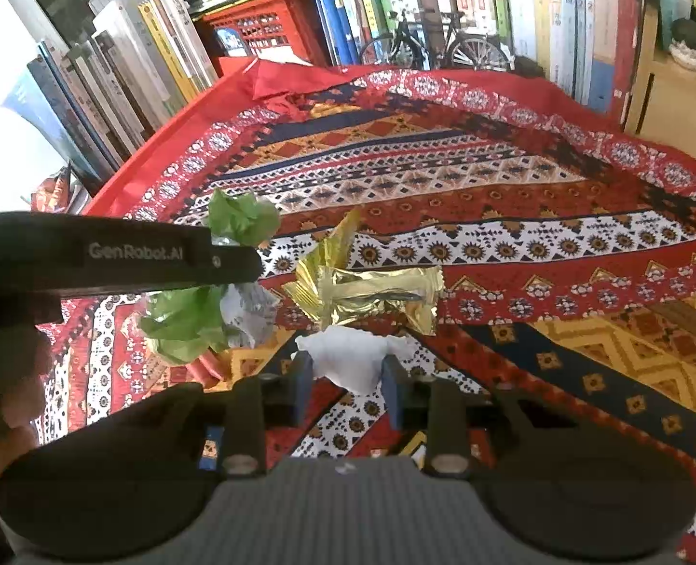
The estimated distance from the white crumpled paper seen at (x=350, y=354) to the gold foil wrapper seen at (x=375, y=291) is 7.4 centimeters.
The camera is separated from the white crumpled paper seen at (x=350, y=354) by 14.0 centimeters.
The camera depth at the spot at pixel (x=387, y=143) is 31.0 centimeters.
